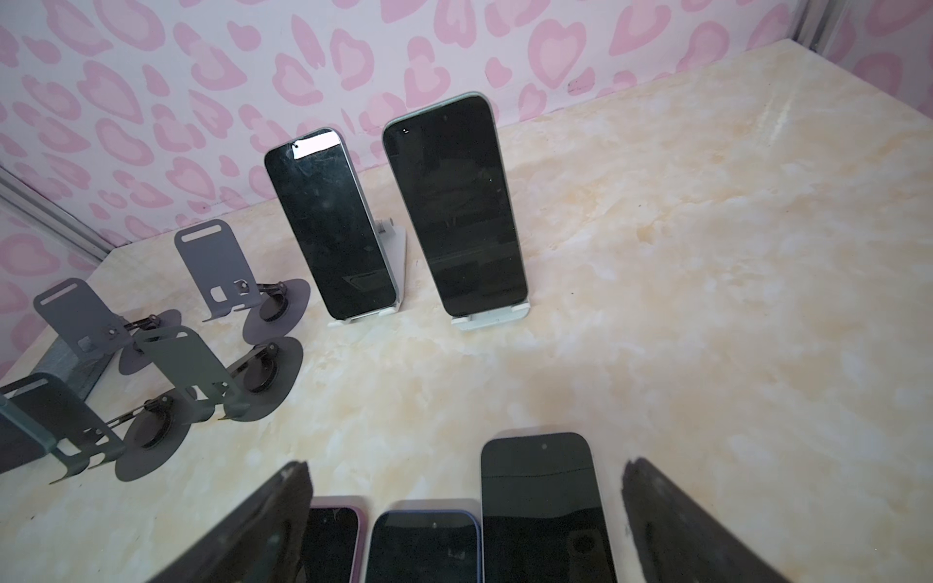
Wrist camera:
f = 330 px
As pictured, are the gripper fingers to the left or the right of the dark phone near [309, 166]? Right
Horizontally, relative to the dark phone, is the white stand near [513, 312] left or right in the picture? Right
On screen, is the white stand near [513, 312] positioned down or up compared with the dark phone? Down
